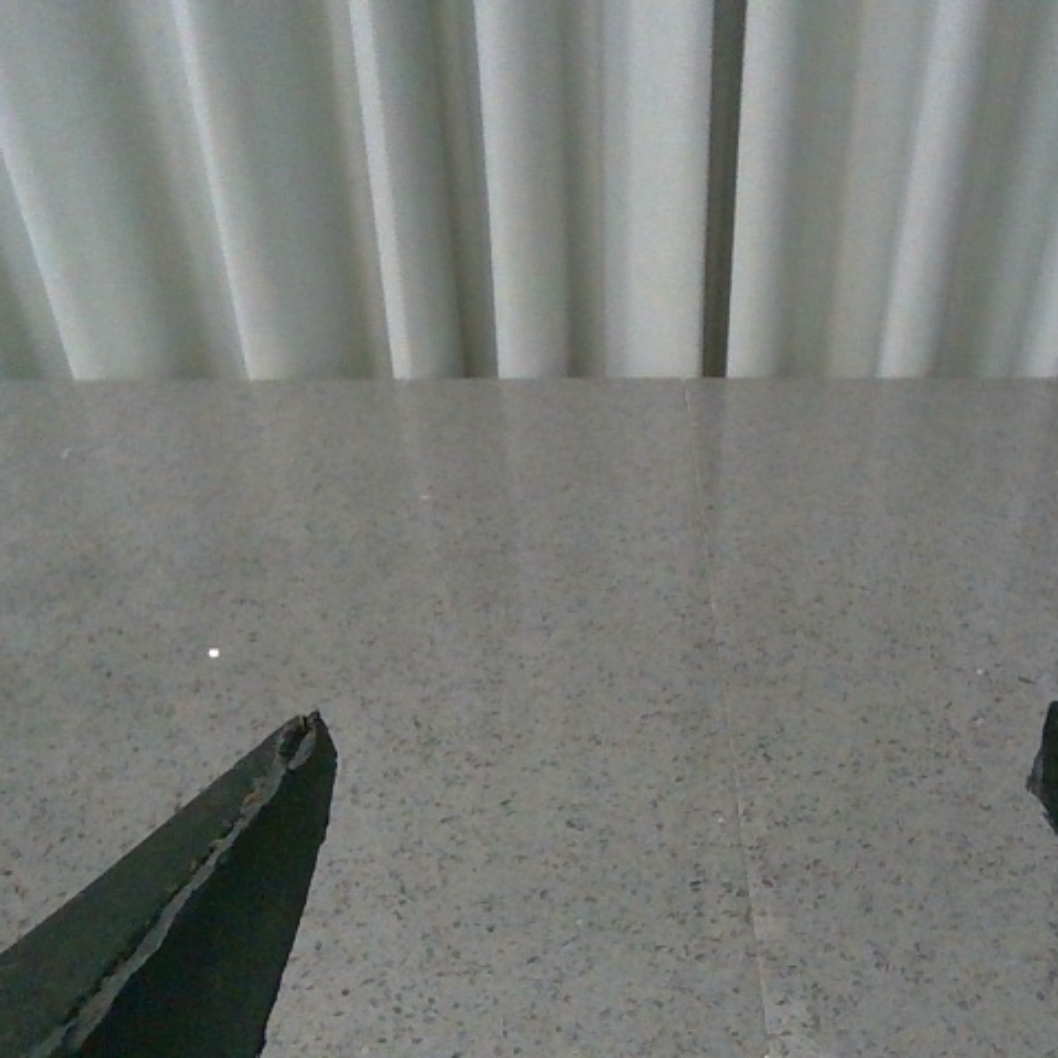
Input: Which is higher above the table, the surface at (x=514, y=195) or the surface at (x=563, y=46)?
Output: the surface at (x=563, y=46)
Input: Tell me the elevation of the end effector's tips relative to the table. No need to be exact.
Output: 16 cm
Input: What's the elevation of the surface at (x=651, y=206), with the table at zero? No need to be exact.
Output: 12 cm
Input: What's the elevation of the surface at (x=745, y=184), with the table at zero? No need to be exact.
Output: 14 cm
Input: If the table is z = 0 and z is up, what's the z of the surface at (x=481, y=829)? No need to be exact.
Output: 0 cm
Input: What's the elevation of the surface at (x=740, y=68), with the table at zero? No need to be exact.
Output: 21 cm
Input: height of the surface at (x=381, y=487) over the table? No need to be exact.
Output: 0 cm
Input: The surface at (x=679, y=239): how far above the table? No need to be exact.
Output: 10 cm
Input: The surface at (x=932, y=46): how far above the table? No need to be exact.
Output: 23 cm
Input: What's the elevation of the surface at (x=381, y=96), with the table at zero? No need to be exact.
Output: 20 cm
